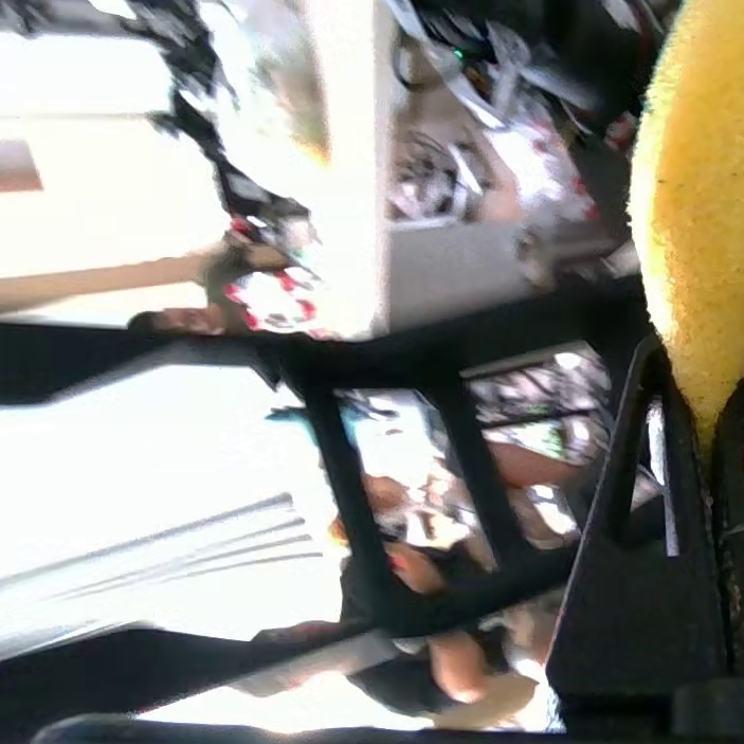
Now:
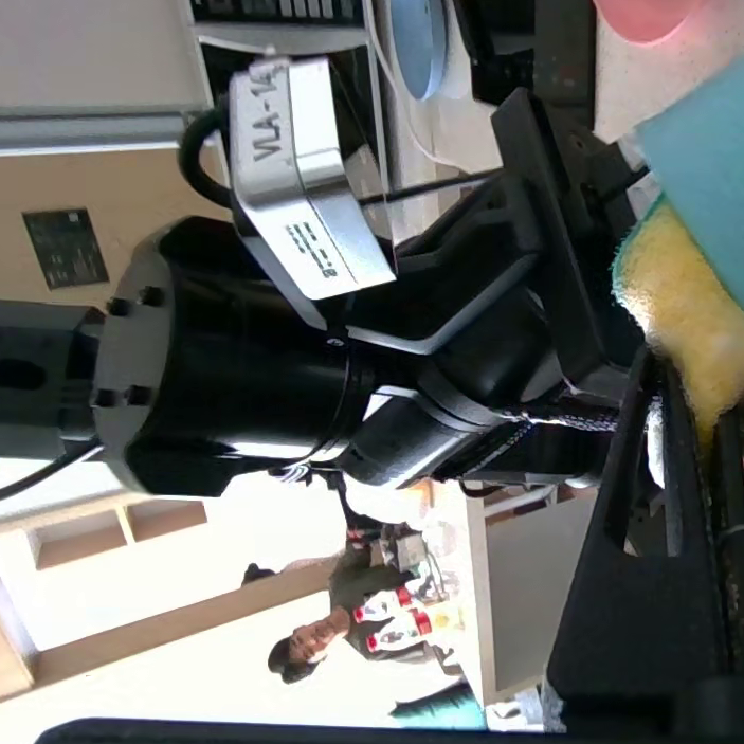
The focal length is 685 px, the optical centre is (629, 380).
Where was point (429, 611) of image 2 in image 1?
[315, 300]
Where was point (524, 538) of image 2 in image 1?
[424, 247]
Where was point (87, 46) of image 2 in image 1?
out of view
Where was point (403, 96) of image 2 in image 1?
out of view
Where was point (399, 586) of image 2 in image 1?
[281, 272]
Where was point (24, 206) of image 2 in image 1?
out of view
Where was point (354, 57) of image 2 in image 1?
out of view
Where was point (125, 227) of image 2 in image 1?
out of view
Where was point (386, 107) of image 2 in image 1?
out of view
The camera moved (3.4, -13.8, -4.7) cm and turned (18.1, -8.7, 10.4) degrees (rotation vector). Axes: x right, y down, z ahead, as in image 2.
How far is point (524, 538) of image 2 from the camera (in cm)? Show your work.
In image 1: (424, 247)
Lens distortion: small
With the camera's turn undone = (424, 247) rotated by (-18.1, 8.7, -10.4) degrees = (534, 494)
Parallax in y = 494 - 538 = -44 px
Pixels from centre = 494 - 380 = 114 px
Depth = (focal length × move down - pixels from centre × move ahead) / parallax = (685 × (-13.8) - 114 × (-4.7)) / (-44) = (-9453 - (-535.8)) / (-44) = -8917.2 / (-44) = 202.7 cm
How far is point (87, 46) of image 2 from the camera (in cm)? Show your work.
In image 1: out of view, so can't triangulate
Depth ≈ 123.2 cm
